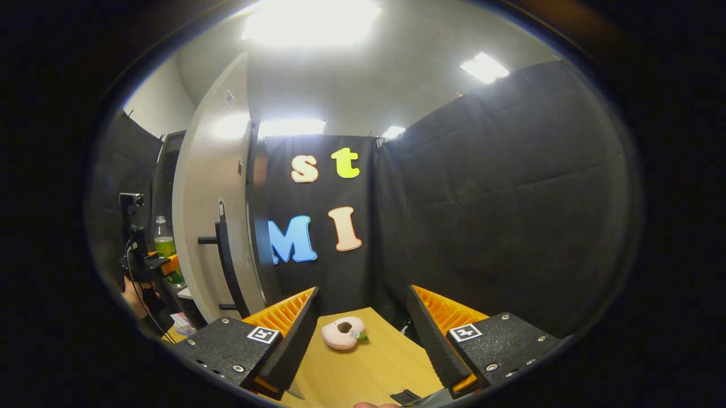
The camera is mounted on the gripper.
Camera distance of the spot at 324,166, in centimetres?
111.6 centimetres
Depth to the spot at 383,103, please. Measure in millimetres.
2241 millimetres
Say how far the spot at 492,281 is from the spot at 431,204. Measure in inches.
20.0 inches
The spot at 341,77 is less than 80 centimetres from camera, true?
Nope
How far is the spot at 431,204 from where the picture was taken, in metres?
0.846 metres
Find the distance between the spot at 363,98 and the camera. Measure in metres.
2.117 metres
